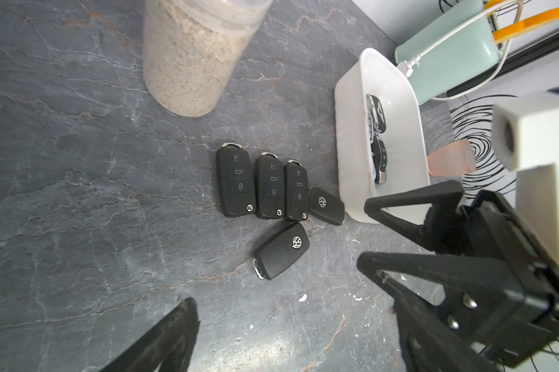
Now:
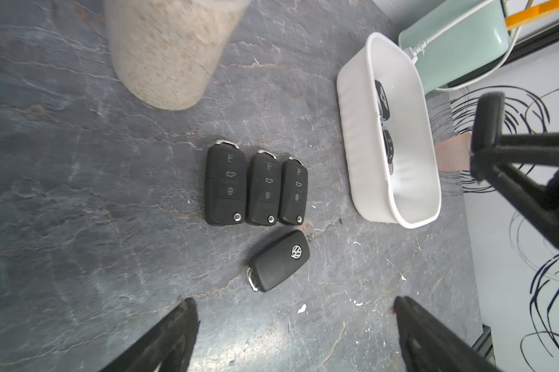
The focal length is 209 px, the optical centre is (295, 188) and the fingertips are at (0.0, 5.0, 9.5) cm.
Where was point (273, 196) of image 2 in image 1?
[279, 193]
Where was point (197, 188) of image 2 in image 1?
[210, 183]
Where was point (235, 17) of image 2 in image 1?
[245, 40]
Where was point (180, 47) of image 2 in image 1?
[202, 65]
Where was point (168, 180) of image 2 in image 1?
[186, 175]
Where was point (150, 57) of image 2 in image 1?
[177, 73]
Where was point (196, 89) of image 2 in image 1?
[211, 99]
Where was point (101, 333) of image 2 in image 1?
[129, 302]
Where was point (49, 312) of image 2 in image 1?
[89, 280]
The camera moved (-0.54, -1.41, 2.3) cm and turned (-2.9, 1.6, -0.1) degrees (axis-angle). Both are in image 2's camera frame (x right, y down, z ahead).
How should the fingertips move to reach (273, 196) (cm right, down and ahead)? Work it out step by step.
Same point in image 1: (279, 193)
Lens distortion: small
With the camera's turn undone = (279, 193) rotated by (2.9, -1.6, 0.1) degrees = (273, 182)
Shift in y = 182 - 196 = -14 px
Pixels from centre = 182 - 188 = -6 px
Depth = (focal length · move down - pixels from centre · move ahead) / shift = (209 · (-1.41) - (-6) · 2.3) / (-14) = (-294.69 - (-13.8)) / (-14) = -280.89 / (-14) = 20.1 cm
Right of the camera = (x - centre x) · depth / focal length = (273 - 295) · 20.1 / 209 = -2.1 cm
Down from the camera = (y - centre y) · depth / focal length = (196 - 188) · 20.1 / 209 = 0.8 cm
From the fingertips = (right, down, depth) - fingertips = (-2.1, 0.8, 20.1) - (0.0, 5.0, 9.5) = (-2.1, -4.2, 10.6) cm
Between the fingers? no
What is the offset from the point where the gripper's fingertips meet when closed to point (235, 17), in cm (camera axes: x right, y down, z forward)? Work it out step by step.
Same point in image 1: (245, 40)
Lens distortion: small
With the camera's turn undone = (245, 40) rotated by (2.9, -1.6, 0.1) degrees = (237, 22)
Shift in y = 22 - 17 = 5 px, too small to triangulate
Estimated depth ≈ 10.6 cm
Right of the camera ≈ -3.1 cm
Down from the camera ≈ -8.2 cm
From the fingertips = (right, down, depth) - fingertips = (-3.1, -8.2, 10.6) - (0.0, 5.0, 9.5) = (-3.1, -13.2, 1.1) cm
Between the fingers? no
